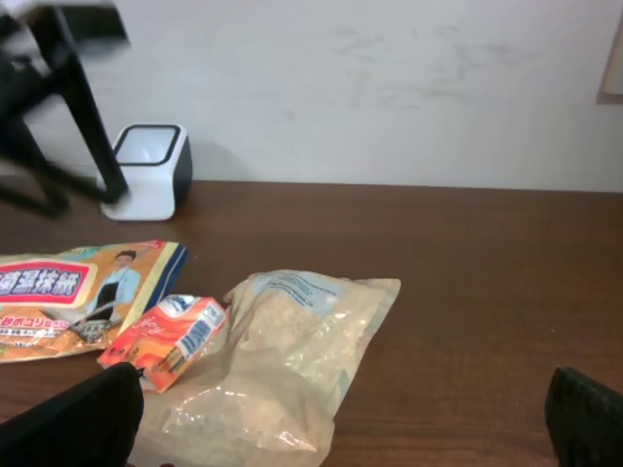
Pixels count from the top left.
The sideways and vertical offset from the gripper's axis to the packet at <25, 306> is 9.8 in to the left and 4.6 in down.
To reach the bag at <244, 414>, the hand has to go left.
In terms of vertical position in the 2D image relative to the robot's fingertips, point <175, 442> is further down.
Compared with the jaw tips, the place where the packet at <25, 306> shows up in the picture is higher.
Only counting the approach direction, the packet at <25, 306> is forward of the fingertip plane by 7.8 in.
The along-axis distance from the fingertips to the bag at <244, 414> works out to 4.1 in.
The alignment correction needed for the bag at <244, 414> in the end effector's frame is 2.3 in to the left and 4.9 in down.
